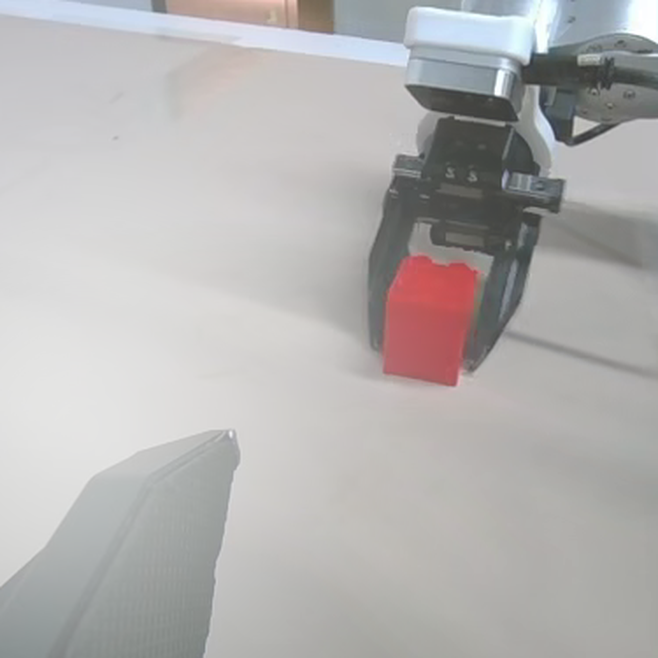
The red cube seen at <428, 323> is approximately 3.2 centimetres in width.
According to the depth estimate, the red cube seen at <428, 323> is 26.2 centimetres from the camera.
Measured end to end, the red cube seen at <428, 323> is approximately 4.8 centimetres.
